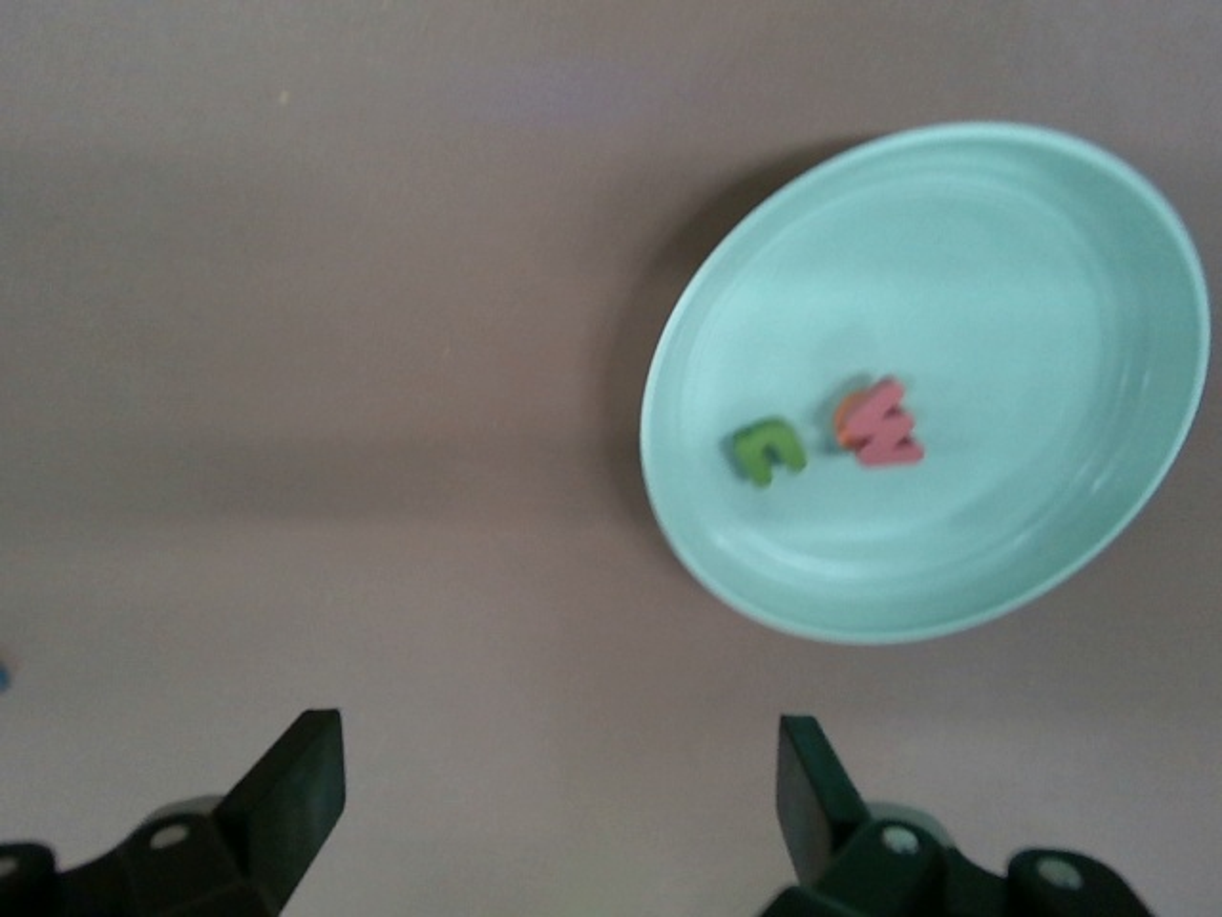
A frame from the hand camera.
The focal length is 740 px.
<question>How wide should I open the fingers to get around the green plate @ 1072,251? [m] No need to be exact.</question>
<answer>0.20</answer>
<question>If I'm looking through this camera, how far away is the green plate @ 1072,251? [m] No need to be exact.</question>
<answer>0.25</answer>
